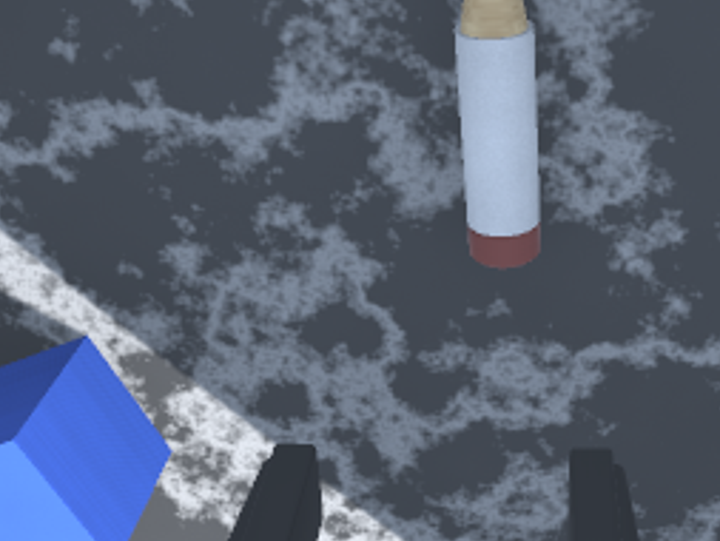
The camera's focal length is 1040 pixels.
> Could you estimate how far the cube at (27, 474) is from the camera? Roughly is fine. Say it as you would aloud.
two hundred fifty-six millimetres
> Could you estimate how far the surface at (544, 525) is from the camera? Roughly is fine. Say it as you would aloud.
two hundred ninety-five millimetres
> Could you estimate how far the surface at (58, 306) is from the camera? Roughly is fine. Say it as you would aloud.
two hundred eighty-three millimetres
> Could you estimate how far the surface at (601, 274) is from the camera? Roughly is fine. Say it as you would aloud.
two hundred fifty millimetres
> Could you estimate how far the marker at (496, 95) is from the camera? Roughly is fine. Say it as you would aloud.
two hundred fourteen millimetres
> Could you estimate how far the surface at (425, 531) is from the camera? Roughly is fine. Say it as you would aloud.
three hundred three millimetres
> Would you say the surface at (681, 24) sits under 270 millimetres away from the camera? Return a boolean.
true
